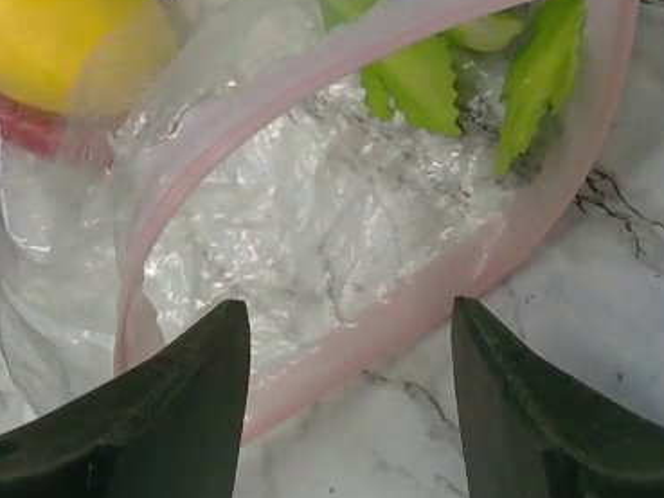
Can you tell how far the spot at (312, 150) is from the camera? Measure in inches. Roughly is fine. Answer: 9 in
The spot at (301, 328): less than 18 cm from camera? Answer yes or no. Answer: no
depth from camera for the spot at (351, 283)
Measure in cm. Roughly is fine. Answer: 22 cm
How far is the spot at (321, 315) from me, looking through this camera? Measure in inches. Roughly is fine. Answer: 9 in
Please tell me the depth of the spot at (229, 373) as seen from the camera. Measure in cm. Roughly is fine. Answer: 13 cm
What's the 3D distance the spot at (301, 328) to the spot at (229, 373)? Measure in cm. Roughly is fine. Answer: 10 cm
